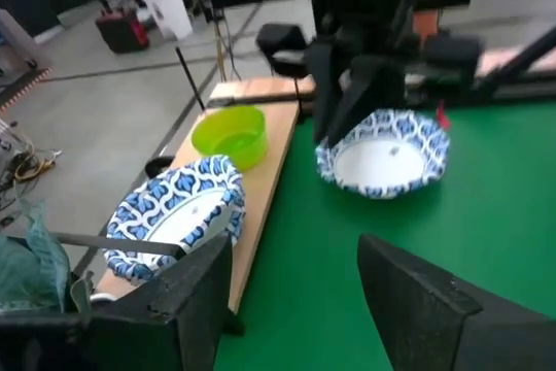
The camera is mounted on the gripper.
how far do I still have to push forward to be even with the wooden board @ (x=261, y=176)
Roughly is fine. Use a full sentence. Ignoring sideways offset, the wooden board @ (x=261, y=176) is ahead of the fingertips along the gripper's pointing direction by 15 inches.
State whether the wooden board @ (x=261, y=176) appears left or right of the gripper. Use a full sentence. To bring the tool in line with the wooden board @ (x=261, y=176), nudge it left.
